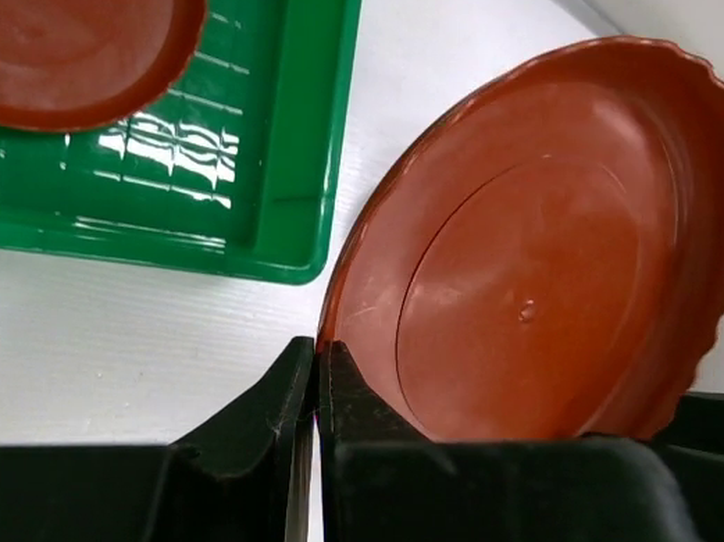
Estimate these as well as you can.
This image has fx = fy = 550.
### How far off is the bin at (293,117) from whoever took this picture (centimetres)?
33 cm

### How far off is the spot at (673,131) from whoever took this picture (centimetres)?
18 cm

### How far off is the spot at (359,289) from whoever took this picture (centimetres)?
15 cm

### How far off is the spot at (617,357) from whoever took this picture (centimetres)?
21 cm

### How far off is the spot at (136,67) from whoever took this picture (centimetres)?
28 cm

### How far off is the spot at (703,78) from whoever took this picture (centimetres)?
17 cm

### What's the depth of the spot at (714,314) in this frame (centimetres)?
21 cm

### How far apart are the bin at (293,117) and the spot at (136,67) in real space, point to point (centimetres)?
9 cm

